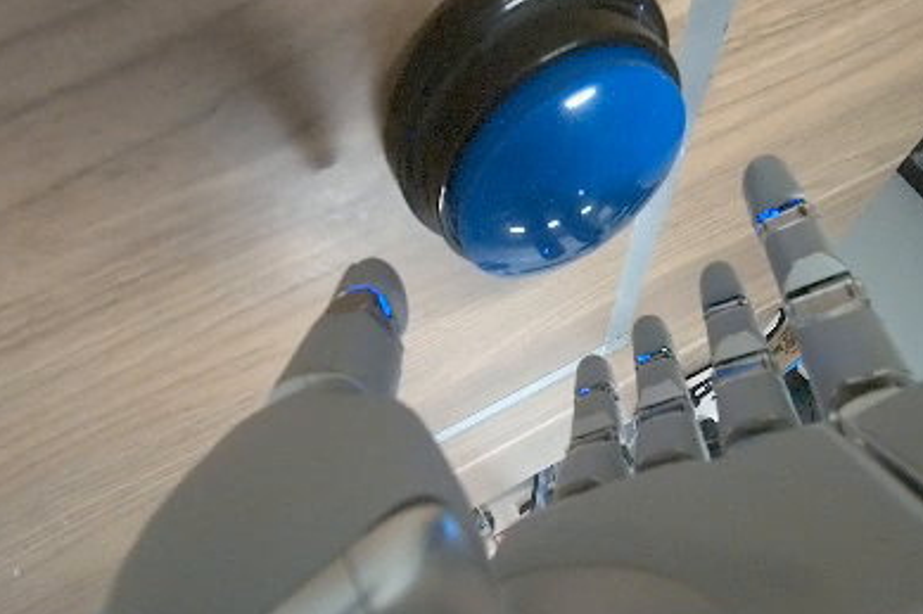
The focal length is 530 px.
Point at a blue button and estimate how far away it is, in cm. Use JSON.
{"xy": [542, 105], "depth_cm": 12.3}
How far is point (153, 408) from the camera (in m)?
0.19
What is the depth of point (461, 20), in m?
0.12
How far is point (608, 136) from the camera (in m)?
0.14
